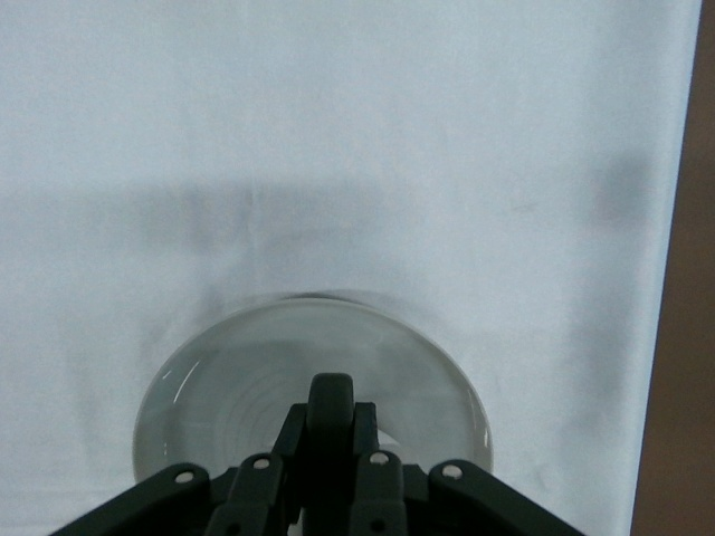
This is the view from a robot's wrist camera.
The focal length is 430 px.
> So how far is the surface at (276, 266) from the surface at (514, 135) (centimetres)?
Around 12.9 cm
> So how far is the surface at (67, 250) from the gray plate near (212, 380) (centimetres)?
Around 9.8 cm
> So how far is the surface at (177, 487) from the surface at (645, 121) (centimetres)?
Around 23.3 cm
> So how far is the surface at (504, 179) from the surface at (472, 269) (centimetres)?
Around 4.6 cm
